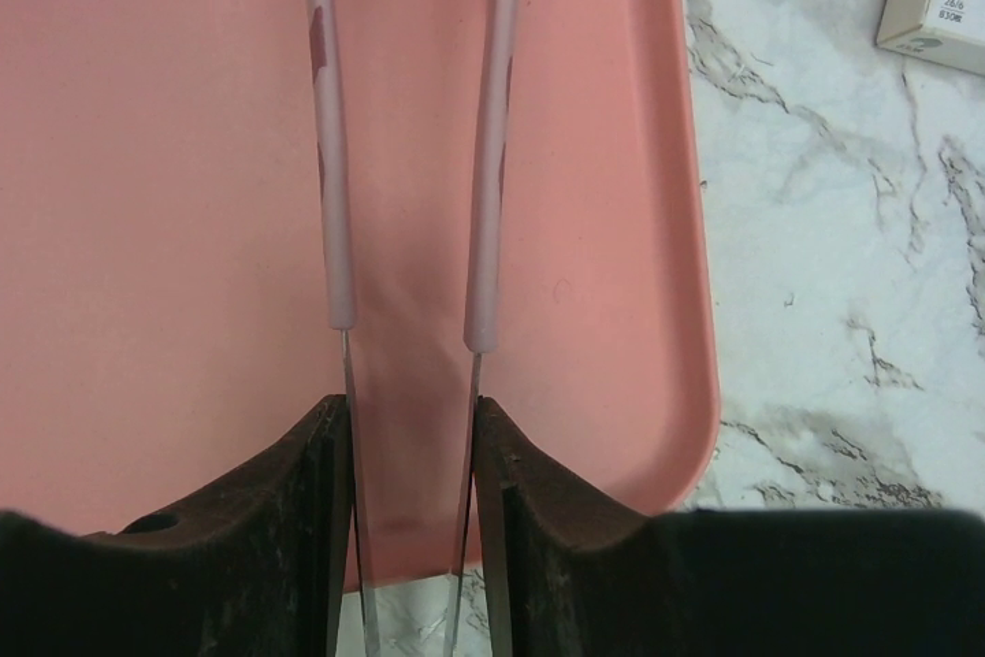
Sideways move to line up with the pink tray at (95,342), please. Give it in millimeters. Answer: 83 to the left
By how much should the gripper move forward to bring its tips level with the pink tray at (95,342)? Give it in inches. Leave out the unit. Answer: 0.6
